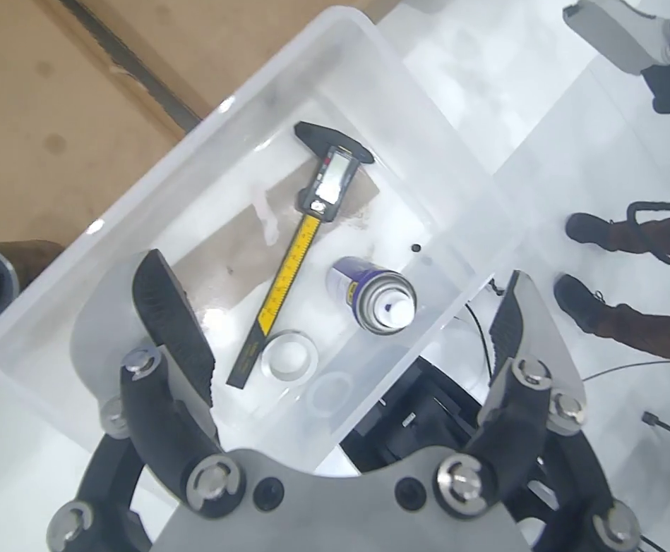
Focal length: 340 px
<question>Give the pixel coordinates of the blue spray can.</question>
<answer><375, 295></answer>
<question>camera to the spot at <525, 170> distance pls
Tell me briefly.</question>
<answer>About 1124 mm from the camera.</answer>
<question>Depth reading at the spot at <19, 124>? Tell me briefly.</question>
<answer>236 mm, roughly.</answer>
